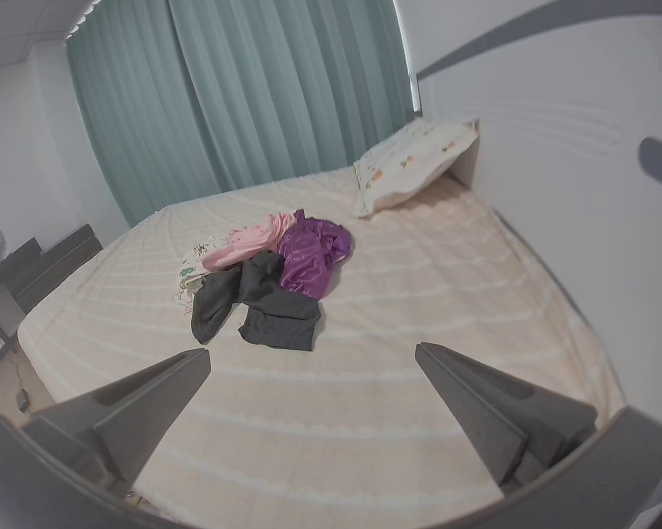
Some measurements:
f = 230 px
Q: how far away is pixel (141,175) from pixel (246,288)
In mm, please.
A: approx 2501 mm
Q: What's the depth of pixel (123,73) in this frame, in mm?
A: About 1116 mm.
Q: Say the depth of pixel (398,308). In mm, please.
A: Estimated at 390 mm.
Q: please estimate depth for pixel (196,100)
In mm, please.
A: Its depth is about 1343 mm.
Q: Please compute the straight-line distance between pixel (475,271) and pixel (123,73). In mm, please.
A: Best guess: 2909 mm.
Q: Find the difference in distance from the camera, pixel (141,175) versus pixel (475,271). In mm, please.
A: About 1400 mm.
